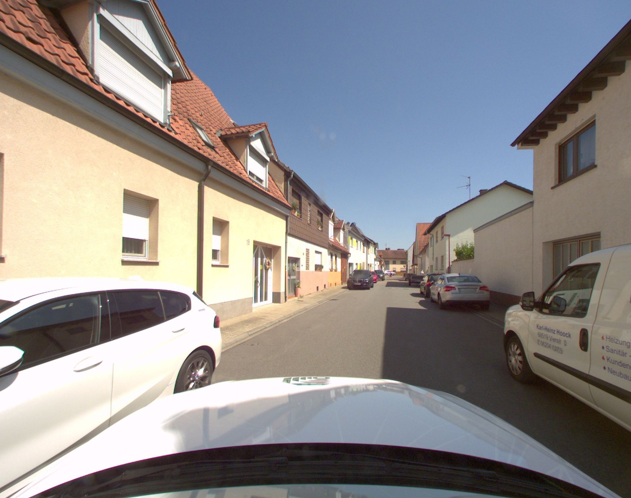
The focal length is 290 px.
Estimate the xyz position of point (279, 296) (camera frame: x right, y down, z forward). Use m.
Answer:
(-1.60, 2.09, 12.59)

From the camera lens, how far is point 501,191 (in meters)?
25.1

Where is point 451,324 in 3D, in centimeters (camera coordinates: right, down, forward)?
(389, 216, 845)

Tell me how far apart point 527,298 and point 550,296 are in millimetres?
225

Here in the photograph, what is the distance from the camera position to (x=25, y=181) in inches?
148

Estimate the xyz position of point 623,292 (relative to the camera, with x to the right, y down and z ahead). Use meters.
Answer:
(2.46, 0.35, 2.42)

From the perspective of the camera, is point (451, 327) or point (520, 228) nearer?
point (451, 327)

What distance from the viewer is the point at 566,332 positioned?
299 centimetres

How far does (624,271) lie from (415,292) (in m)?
19.2

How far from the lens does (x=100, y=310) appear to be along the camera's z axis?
2306 mm

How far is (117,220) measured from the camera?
5037 mm

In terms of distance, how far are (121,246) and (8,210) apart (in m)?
1.68

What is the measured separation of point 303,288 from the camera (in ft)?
52.9

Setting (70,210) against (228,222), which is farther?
(228,222)

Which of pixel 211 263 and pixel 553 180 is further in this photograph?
pixel 553 180

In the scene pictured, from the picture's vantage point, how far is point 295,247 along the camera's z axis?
1499cm

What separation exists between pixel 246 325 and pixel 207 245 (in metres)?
2.37

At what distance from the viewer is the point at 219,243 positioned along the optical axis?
8696mm

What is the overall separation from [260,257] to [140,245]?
228 inches

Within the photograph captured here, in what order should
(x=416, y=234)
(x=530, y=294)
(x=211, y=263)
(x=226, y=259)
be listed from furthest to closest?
(x=416, y=234)
(x=226, y=259)
(x=211, y=263)
(x=530, y=294)

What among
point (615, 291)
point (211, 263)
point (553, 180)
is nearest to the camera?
point (615, 291)

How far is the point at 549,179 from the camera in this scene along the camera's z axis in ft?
30.9

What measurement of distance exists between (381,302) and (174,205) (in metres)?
10.3
